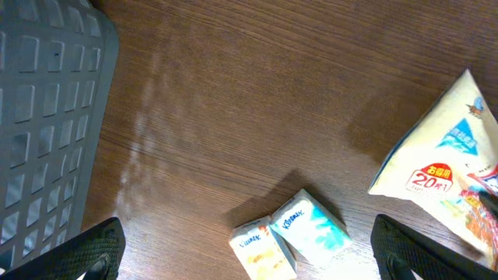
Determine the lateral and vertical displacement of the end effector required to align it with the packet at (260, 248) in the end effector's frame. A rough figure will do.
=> right 12 millimetres, down 162 millimetres
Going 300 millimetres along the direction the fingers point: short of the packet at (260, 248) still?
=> no
